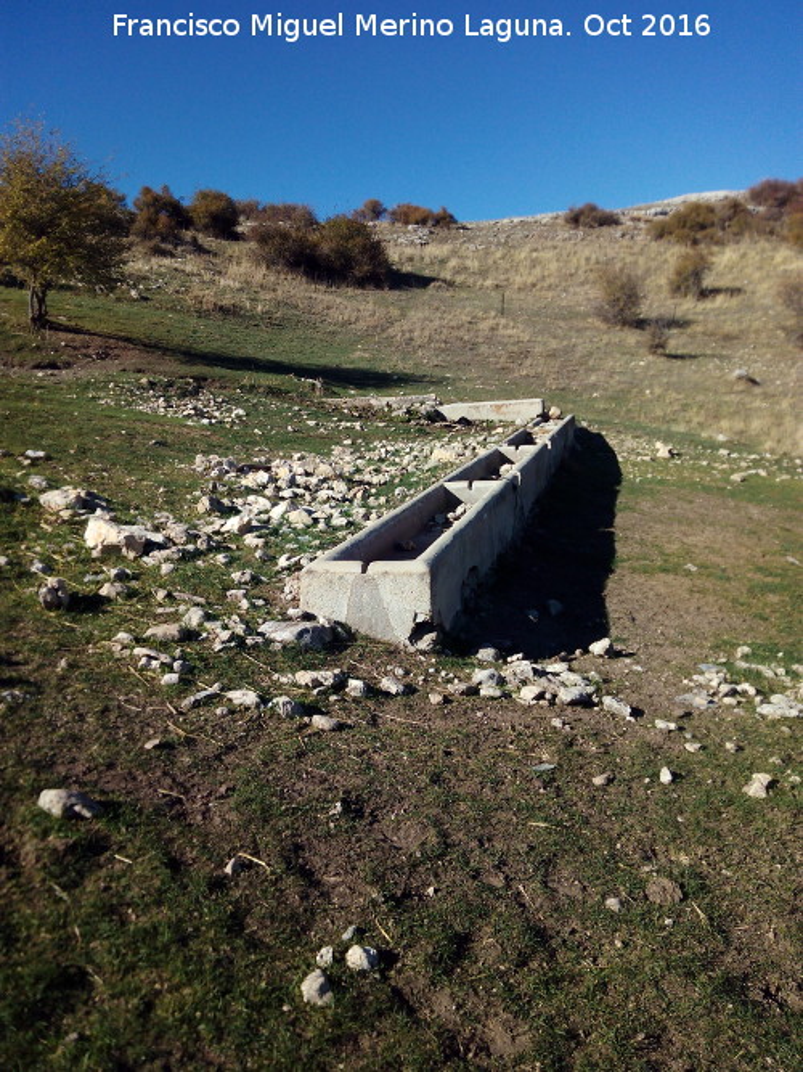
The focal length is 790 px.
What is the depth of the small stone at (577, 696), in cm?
491.8
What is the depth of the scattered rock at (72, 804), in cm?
300.4
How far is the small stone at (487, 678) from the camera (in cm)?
501.2
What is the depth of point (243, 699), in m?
4.129
